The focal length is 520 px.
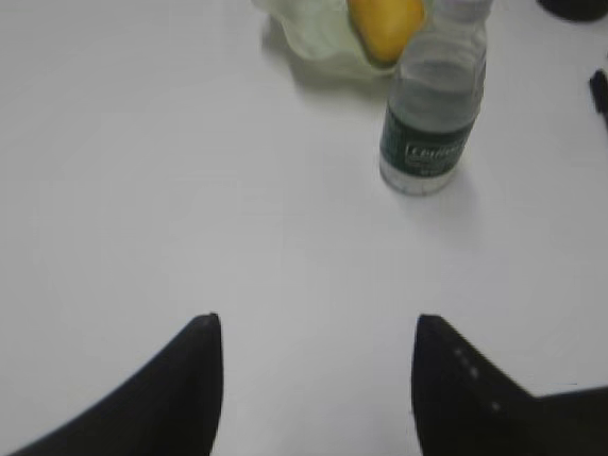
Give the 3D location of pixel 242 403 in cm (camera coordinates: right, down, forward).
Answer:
(-3.8, 11.0, 33.4)

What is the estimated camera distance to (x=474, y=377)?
90 mm

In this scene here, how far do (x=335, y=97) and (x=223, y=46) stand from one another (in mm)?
123

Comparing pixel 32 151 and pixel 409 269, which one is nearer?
pixel 409 269

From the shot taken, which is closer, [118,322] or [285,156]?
[118,322]

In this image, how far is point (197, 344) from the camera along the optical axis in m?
0.101

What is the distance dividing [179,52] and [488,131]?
0.955 ft

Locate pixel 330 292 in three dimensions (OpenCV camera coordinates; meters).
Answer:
(0.018, 0.046, 0.372)

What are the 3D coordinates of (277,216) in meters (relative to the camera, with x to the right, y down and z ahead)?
(-0.020, -0.009, 0.404)

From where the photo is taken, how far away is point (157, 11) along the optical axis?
519mm

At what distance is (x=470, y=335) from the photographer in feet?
1.174

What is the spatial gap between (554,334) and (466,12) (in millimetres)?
220

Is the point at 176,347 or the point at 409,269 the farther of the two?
the point at 409,269

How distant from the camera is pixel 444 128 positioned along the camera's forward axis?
1.129 ft

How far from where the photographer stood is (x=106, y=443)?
7.0 cm

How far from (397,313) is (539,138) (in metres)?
0.206

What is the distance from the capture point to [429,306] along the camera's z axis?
36.8 cm

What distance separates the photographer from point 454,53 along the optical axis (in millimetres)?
306

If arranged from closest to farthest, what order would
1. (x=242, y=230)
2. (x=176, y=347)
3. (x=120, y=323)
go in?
(x=176, y=347)
(x=120, y=323)
(x=242, y=230)

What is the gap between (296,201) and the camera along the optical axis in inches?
16.15

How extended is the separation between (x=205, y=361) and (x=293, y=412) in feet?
0.805

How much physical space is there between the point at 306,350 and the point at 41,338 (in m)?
0.177

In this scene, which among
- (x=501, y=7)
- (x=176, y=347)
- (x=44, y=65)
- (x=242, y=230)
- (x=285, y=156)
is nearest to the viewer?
(x=176, y=347)
